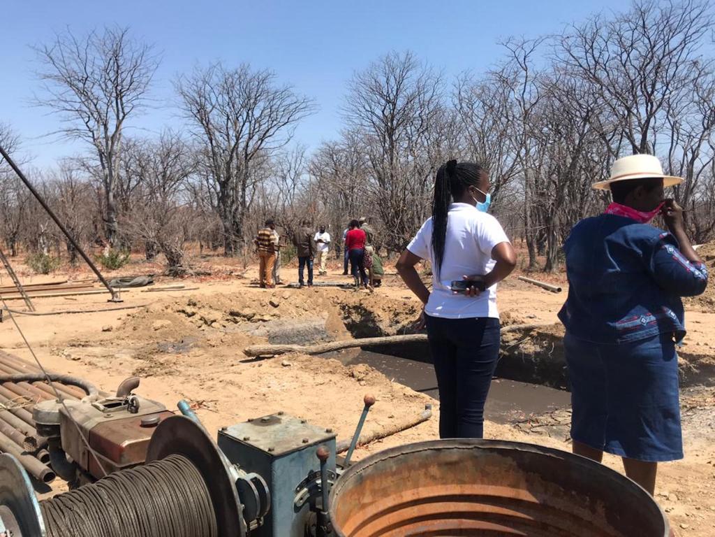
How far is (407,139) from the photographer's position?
70.8 ft

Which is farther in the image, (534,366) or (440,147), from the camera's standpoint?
(440,147)

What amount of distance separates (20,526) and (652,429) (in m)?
2.39

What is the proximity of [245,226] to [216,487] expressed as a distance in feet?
74.4

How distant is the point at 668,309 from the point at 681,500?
2029mm

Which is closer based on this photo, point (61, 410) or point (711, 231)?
point (61, 410)

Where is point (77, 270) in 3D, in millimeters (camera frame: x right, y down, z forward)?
(-10271, 90, 20000)

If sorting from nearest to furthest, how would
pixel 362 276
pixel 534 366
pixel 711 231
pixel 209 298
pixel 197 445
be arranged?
pixel 197 445, pixel 534 366, pixel 209 298, pixel 362 276, pixel 711 231

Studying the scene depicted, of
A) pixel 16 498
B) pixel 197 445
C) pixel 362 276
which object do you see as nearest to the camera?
pixel 16 498

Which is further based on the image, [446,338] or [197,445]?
[446,338]

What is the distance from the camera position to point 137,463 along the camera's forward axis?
2.54m

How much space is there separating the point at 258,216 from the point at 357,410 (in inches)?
905

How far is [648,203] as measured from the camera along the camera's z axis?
2.41 meters

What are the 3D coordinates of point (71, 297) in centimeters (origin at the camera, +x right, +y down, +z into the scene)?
(-683, 69, 1300)

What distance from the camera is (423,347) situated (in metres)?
10.2

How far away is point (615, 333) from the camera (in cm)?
235

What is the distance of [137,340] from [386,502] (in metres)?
8.11

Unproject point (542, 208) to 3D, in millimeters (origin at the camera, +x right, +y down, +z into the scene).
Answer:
(6298, -2052, 18500)

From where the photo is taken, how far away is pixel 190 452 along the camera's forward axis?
2.11 m

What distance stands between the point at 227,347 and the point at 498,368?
4.53 metres

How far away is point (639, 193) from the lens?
2.40m

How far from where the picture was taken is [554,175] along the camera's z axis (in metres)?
18.1

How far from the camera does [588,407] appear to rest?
2.54 metres
